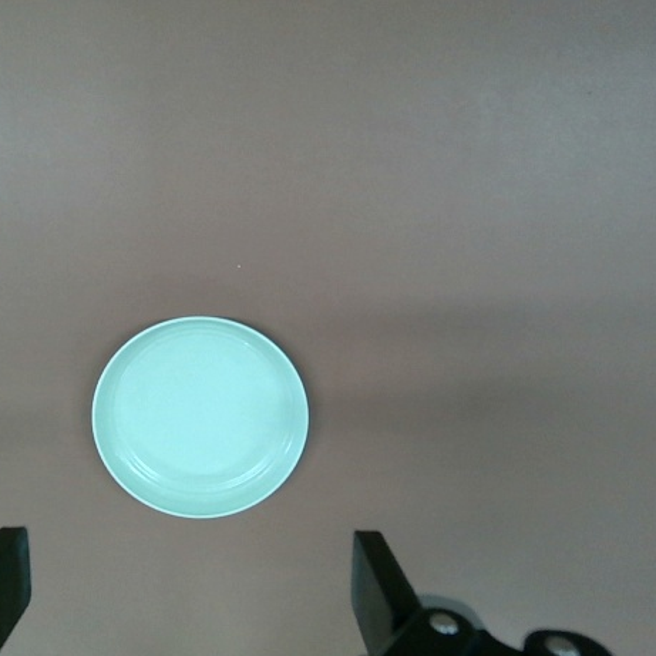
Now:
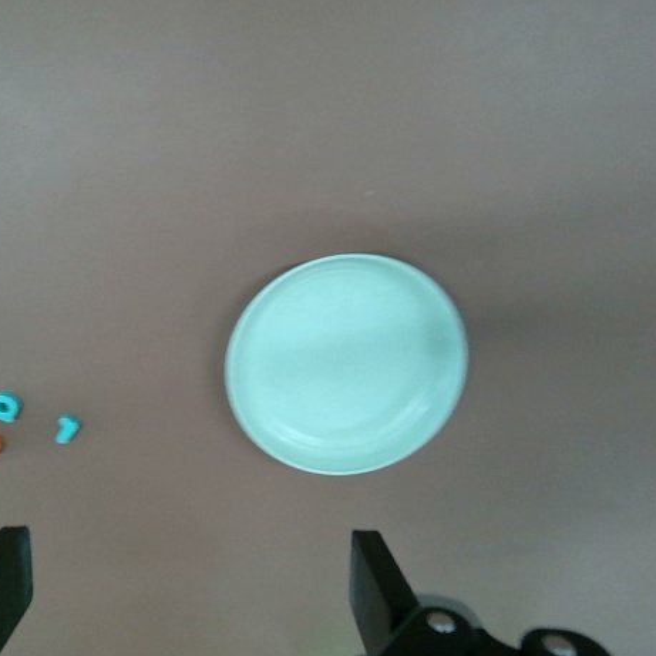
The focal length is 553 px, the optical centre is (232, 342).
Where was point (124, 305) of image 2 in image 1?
[9, 333]
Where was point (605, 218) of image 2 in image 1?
[439, 319]
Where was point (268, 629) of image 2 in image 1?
out of view
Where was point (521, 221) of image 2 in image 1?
[368, 311]
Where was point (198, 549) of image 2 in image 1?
[52, 574]
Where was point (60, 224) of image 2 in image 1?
out of view
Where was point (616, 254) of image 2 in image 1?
[448, 351]
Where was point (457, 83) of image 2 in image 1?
[320, 186]
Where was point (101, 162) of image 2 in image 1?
[4, 205]
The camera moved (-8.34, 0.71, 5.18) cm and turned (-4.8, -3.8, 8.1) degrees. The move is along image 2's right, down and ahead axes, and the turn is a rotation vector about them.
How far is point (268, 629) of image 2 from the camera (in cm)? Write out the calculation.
Match in image 1: out of view, so can't triangulate
Depth by eye ~ 58.3 cm
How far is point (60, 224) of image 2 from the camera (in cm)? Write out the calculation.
Match in image 1: out of view, so can't triangulate
Depth by eye ~ 44.6 cm
